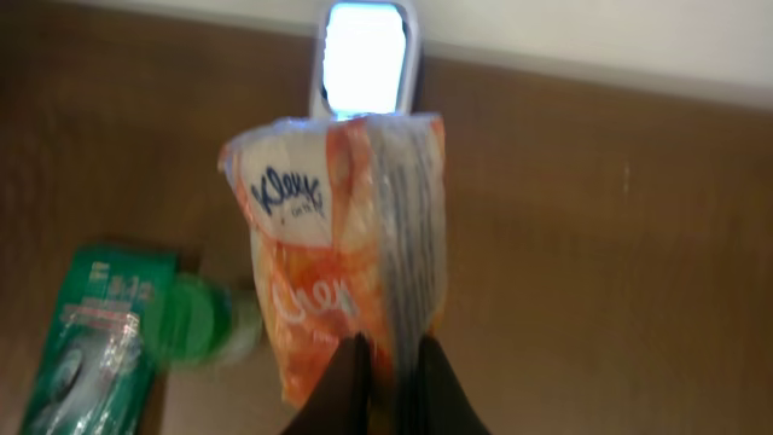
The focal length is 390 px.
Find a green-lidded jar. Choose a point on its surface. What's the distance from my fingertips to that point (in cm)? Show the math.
Where the fingertips would meet: at (382, 360), depth ≈ 9.5 cm
Green-lidded jar: at (199, 326), depth ≈ 29.5 cm
Ahead = object depth - fingertip depth = 29.5 - 9.5 = 20.0 cm
Right of the fingertips ≈ -13.9 cm
Down from the fingertips ≈ 4.9 cm
Total distance = √(ahead² + right² + down²) = √(20.0² + (-13.9)² + 4.9²) = 24.8 cm
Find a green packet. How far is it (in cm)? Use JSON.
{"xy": [94, 372], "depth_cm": 37.2}
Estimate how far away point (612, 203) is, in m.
0.342
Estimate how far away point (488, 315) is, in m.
0.338
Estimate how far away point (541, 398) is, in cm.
31.6
